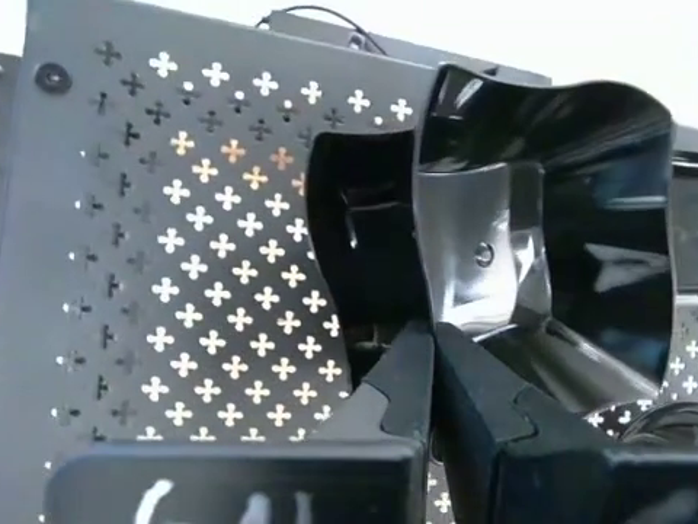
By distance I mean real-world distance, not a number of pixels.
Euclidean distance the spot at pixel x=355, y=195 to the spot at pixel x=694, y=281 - 164 mm
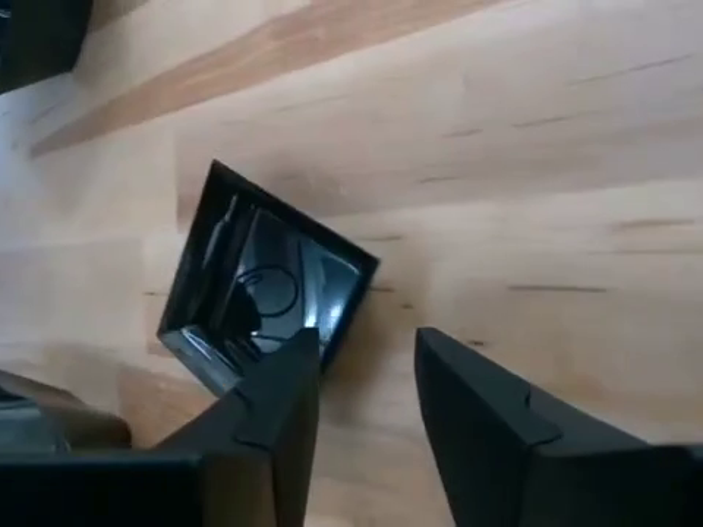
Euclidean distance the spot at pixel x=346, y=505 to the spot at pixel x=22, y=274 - 207 mm
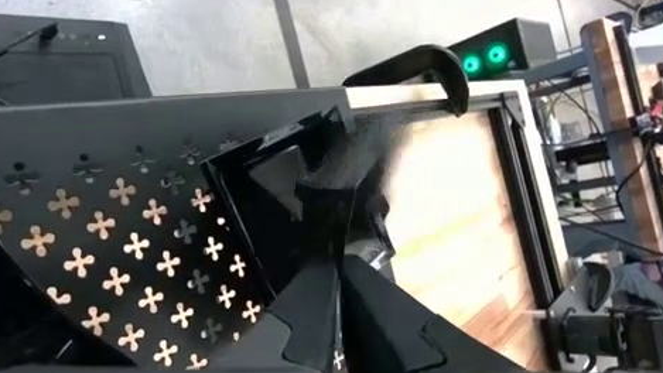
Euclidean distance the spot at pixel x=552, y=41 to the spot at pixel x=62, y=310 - 2560 mm
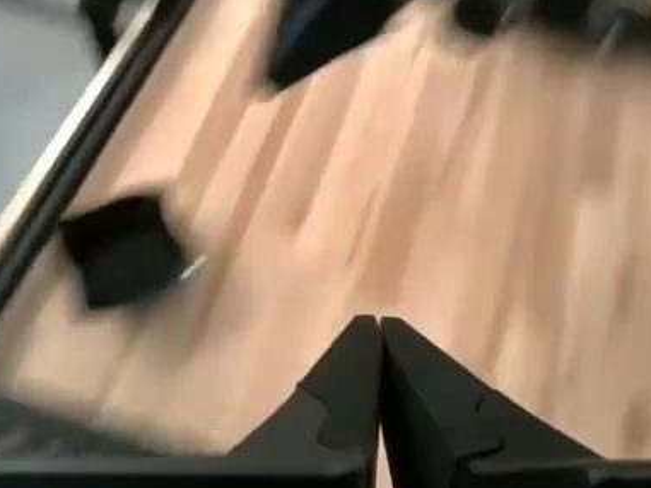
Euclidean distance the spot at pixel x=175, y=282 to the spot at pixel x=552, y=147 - 362 mm
